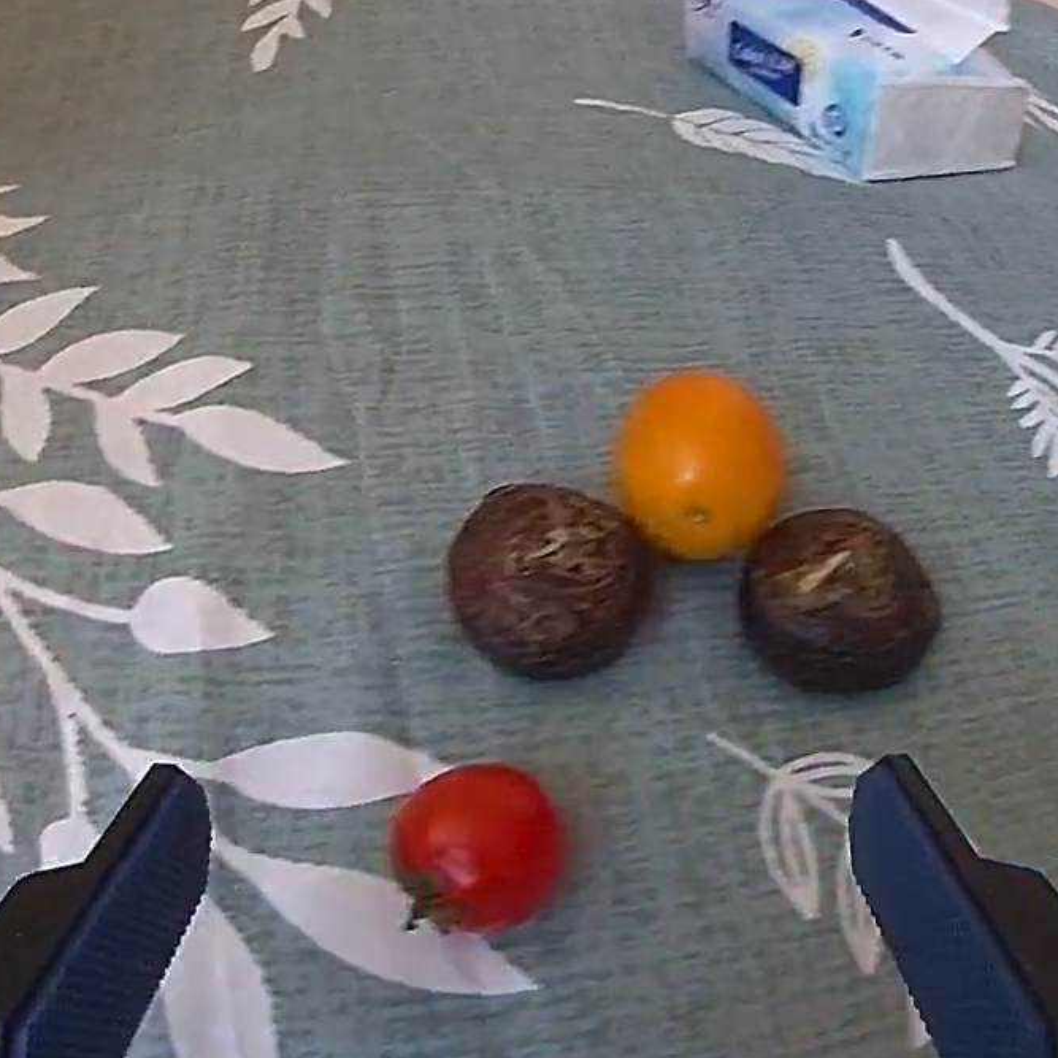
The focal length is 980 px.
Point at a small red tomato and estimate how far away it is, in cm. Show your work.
Location: (473, 841)
Edges: (392, 848), (563, 848)
Size in the image = 563 − 392 = 171 px
Actual size ≈ 2.6 cm
Distance = focal length × actual size / size in the image = 980 × 2.6 / 171 = 14.9 cm
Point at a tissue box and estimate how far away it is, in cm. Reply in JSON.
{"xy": [773, 26], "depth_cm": 33.2}
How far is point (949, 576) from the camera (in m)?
0.21
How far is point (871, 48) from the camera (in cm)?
30.5
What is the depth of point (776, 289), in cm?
27.3
